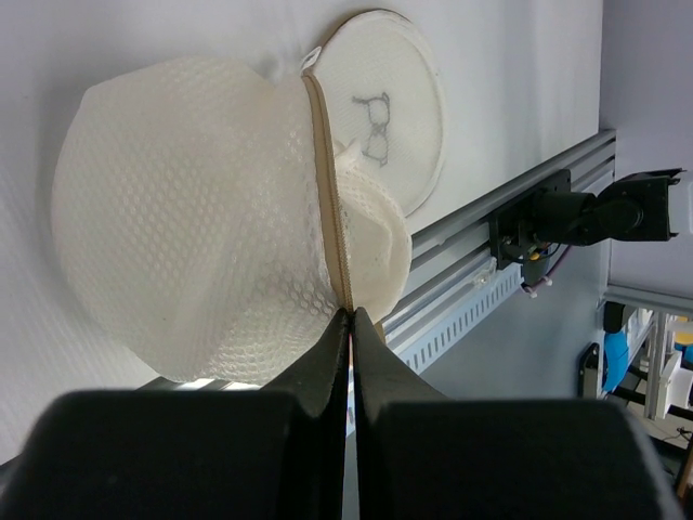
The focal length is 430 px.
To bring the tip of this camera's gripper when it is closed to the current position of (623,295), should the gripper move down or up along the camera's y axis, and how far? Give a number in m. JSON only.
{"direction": "down", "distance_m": 0.043}

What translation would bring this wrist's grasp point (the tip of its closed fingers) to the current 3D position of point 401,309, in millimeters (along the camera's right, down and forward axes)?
(46, 24, 237)

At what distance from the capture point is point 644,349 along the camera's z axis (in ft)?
4.02

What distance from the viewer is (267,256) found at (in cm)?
14.5

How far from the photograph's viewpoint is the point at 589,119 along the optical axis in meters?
0.63

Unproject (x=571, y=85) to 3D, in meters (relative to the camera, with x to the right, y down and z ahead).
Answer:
(0.291, -0.235, 0.559)

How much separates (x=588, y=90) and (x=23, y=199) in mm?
676

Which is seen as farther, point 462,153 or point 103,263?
point 462,153

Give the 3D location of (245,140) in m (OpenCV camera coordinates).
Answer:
(-0.040, -0.045, 0.156)

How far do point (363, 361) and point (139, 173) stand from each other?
0.404 ft

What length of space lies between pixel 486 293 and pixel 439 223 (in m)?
0.13

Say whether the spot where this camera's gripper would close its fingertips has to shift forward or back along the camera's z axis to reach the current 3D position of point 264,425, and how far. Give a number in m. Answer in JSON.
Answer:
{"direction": "back", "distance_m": 0.117}

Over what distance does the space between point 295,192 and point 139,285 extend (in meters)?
0.08

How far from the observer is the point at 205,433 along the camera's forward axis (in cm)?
3.2

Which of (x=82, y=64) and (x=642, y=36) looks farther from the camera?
(x=642, y=36)

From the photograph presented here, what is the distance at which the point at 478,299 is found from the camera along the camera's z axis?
0.48m

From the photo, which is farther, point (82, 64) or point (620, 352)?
point (620, 352)

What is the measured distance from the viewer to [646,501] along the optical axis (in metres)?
0.03

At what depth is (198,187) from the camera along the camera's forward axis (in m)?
0.16

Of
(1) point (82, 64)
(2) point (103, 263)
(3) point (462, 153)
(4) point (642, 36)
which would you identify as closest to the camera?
(2) point (103, 263)

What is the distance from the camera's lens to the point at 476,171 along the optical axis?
0.44 meters

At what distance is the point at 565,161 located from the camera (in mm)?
579

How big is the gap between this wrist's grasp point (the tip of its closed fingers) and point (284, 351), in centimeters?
3.0

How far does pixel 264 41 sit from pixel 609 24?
2.081 feet

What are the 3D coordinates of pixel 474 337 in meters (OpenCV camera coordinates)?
(0.141, 0.087, 0.488)

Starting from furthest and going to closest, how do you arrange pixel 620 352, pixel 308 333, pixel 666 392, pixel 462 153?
1. pixel 666 392
2. pixel 620 352
3. pixel 462 153
4. pixel 308 333

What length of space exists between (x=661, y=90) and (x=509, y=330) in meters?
0.45
